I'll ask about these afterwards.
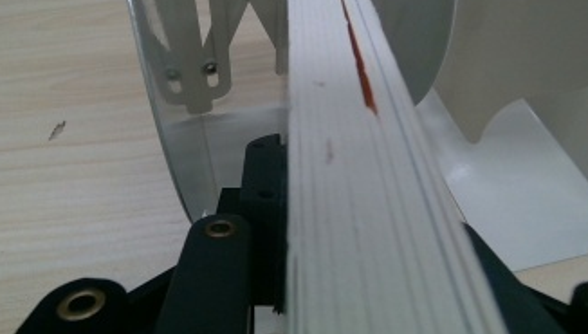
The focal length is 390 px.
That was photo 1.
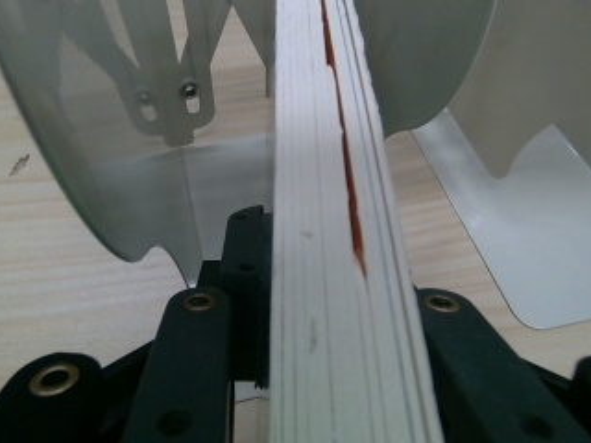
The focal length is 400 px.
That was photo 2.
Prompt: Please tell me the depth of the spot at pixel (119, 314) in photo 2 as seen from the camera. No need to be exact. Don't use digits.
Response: Seventeen centimetres

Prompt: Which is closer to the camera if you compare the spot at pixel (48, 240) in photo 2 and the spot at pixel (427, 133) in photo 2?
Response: The spot at pixel (48, 240) in photo 2

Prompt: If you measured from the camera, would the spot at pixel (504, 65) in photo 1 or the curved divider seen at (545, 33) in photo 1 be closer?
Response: The curved divider seen at (545, 33) in photo 1

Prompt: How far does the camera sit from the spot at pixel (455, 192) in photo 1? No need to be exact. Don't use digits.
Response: Twenty-three centimetres

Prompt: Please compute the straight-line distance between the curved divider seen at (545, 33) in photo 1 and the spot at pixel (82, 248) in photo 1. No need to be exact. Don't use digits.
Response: Twenty-four centimetres

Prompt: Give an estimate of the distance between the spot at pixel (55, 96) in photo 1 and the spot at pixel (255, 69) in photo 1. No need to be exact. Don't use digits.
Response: Fourteen centimetres

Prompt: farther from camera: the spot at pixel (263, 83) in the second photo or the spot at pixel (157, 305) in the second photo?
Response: The spot at pixel (263, 83) in the second photo

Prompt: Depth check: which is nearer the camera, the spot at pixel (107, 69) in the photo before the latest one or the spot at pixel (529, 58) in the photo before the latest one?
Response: The spot at pixel (529, 58) in the photo before the latest one

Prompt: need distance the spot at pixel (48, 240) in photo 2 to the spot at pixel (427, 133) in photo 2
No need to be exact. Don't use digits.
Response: Twenty-one centimetres

